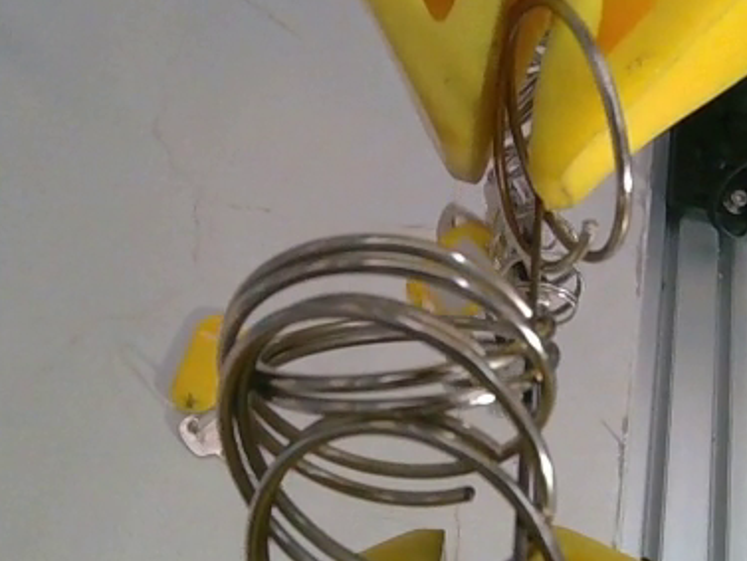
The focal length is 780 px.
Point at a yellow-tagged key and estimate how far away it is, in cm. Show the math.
Pixel: (195, 383)
Edges: (192, 412), (197, 326)
Size in pixels = sqrt((197 - 192)^2 + (412 - 326)^2) = 86 px
Real size: about 4.0 cm
Depth = focal length * real size / size in pixels = 780 * 4.0 / 86 = 36.3 cm
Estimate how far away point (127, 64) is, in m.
0.43
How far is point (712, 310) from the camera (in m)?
0.40
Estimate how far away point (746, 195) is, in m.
0.42
